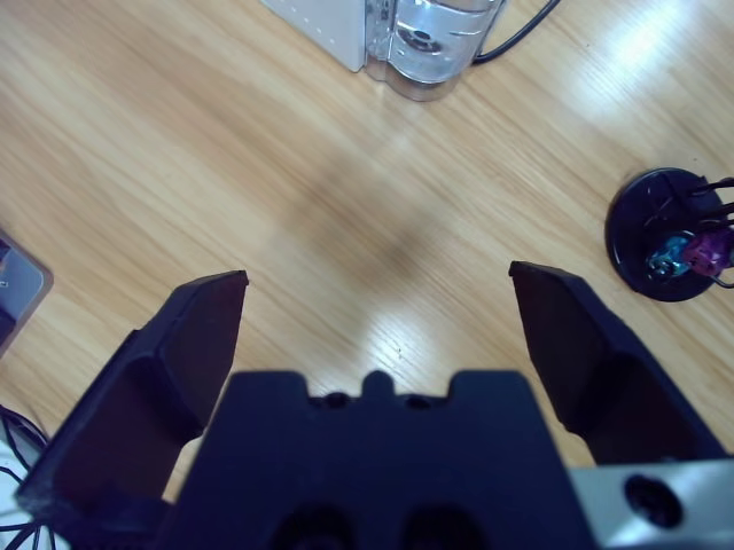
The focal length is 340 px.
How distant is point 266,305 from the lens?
267 millimetres

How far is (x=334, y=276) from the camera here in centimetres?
27.0

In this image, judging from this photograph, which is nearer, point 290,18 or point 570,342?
point 570,342

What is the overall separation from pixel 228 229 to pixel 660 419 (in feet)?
0.895

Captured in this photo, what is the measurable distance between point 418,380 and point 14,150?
14.50 inches

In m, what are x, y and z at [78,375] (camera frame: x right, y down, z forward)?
(-0.229, 0.065, 0.258)

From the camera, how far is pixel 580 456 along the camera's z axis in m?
0.279

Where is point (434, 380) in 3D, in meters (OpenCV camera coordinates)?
(0.046, 0.072, 0.274)

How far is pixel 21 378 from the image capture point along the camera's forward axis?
0.256 meters

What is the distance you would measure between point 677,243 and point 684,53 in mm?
187

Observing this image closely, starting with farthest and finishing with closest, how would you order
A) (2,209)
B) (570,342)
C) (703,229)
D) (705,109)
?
(705,109), (2,209), (703,229), (570,342)

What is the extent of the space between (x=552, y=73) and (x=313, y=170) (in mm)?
213

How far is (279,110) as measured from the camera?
0.880 ft

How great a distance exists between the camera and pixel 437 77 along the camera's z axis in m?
0.245

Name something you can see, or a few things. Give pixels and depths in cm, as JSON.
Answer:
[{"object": "capsule stand", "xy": [672, 245], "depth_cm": 24.7}]

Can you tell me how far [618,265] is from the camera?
27.7 centimetres

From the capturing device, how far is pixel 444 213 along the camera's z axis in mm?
275

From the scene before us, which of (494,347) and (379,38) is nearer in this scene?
(379,38)
